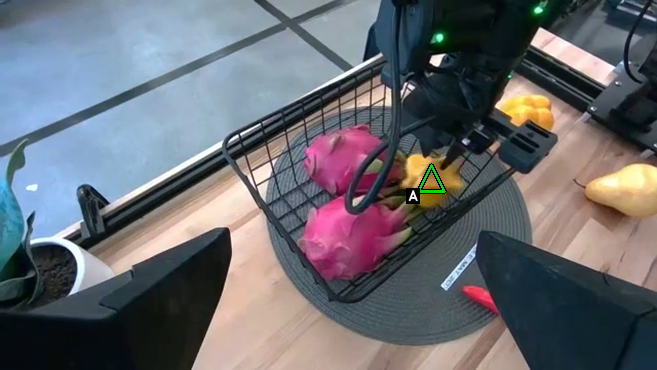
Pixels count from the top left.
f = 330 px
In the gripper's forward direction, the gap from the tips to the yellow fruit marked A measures 29.6cm.
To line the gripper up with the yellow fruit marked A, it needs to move 11.4cm to the right.
